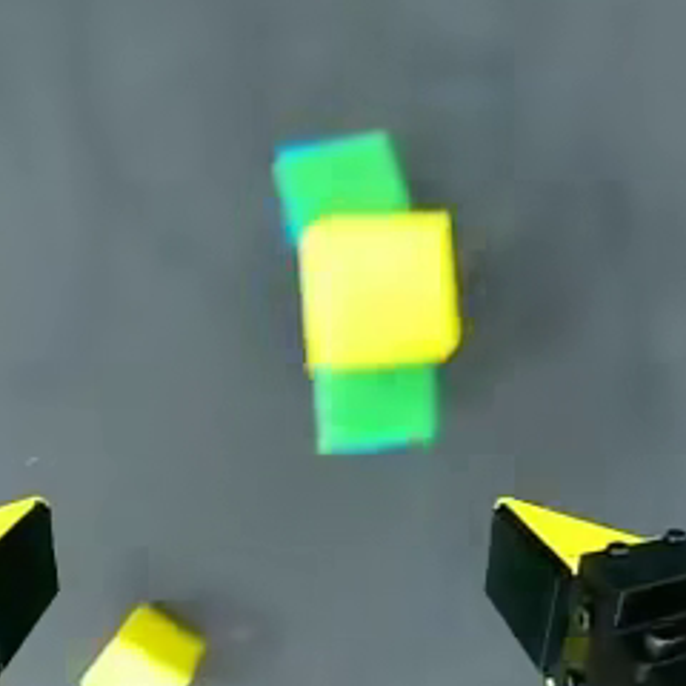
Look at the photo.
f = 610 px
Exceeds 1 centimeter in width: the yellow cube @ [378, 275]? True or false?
true

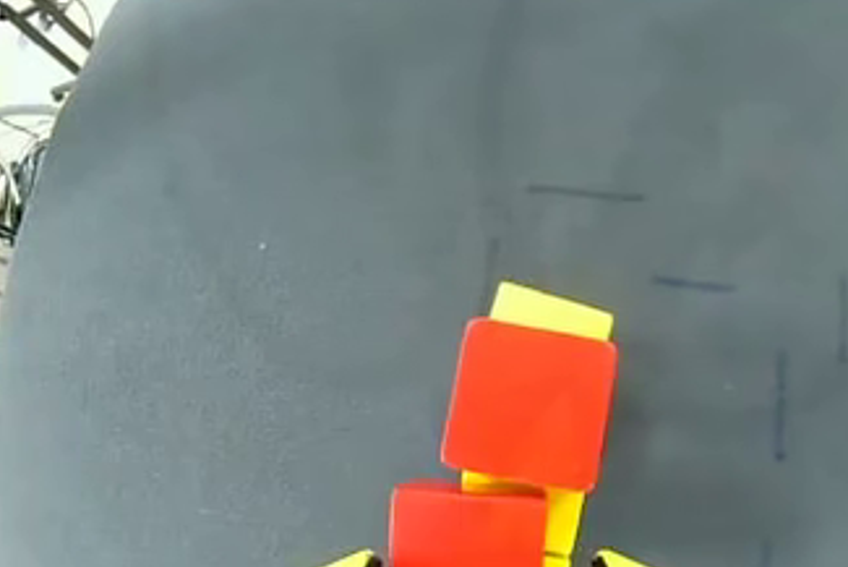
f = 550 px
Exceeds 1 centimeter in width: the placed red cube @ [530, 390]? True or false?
true

